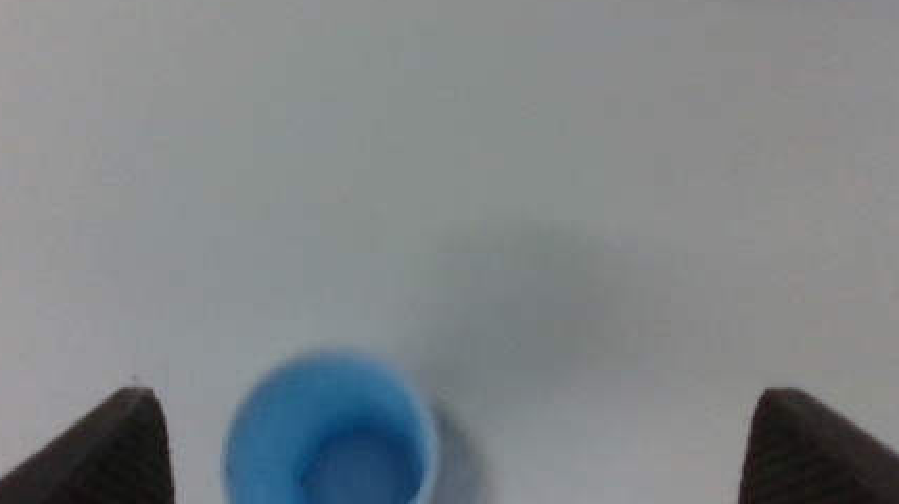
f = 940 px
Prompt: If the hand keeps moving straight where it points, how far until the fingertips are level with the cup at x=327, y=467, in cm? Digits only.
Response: 21

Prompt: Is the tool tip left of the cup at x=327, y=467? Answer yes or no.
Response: no

